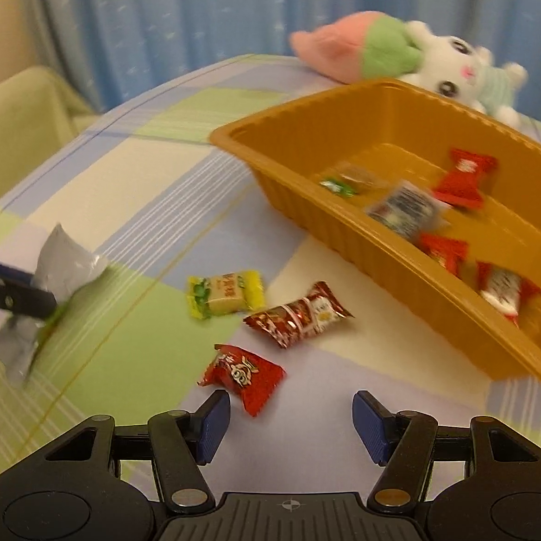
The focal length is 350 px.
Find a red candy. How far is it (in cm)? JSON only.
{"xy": [241, 371], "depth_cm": 16.4}
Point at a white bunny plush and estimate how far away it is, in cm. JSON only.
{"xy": [457, 70], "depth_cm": 33.4}
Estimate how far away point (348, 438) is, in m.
0.159
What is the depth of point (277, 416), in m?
0.168
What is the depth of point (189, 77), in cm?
52.1
